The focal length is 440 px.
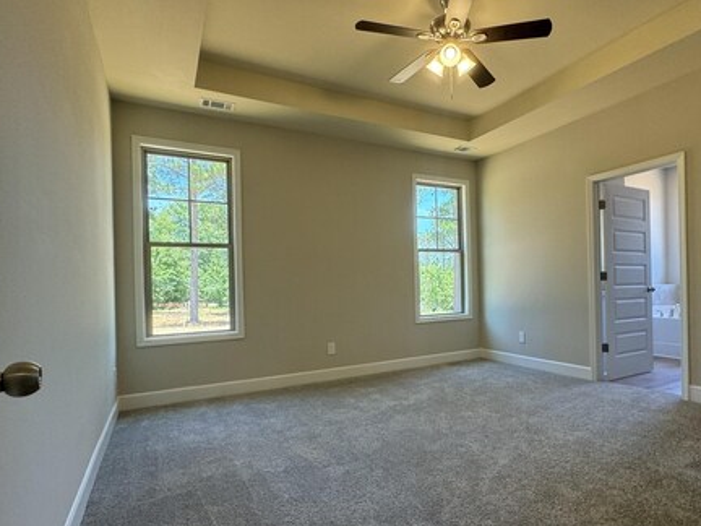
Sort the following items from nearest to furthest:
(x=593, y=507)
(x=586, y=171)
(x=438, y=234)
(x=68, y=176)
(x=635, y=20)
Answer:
(x=593, y=507)
(x=68, y=176)
(x=635, y=20)
(x=586, y=171)
(x=438, y=234)

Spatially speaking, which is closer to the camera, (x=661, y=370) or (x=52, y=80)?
(x=52, y=80)

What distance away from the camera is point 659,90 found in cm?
351

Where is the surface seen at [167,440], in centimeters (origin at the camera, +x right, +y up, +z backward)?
(-122, -123, -319)

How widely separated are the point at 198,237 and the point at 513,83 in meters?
3.29

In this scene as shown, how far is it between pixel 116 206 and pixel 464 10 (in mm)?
3207

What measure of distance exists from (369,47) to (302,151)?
1.52 metres

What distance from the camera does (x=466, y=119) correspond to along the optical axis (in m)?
4.95

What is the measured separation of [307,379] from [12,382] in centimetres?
410

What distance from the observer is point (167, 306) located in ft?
14.2

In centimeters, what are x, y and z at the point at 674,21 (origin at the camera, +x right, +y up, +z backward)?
(223, 166, -282)

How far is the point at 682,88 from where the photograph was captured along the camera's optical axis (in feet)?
10.9

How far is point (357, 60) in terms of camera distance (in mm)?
3759

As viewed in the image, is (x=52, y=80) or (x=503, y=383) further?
(x=503, y=383)

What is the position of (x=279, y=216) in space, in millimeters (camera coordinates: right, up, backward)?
(-676, 457, -4691)

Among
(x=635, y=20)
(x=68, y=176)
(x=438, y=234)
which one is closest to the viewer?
(x=68, y=176)

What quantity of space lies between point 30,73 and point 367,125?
3201 millimetres

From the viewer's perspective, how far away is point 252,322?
4.53 m

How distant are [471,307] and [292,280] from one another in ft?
7.92

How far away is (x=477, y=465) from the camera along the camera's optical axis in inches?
94.7

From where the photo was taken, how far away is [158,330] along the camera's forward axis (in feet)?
14.1

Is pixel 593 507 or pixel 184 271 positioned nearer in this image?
pixel 593 507

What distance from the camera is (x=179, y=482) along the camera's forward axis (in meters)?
2.51
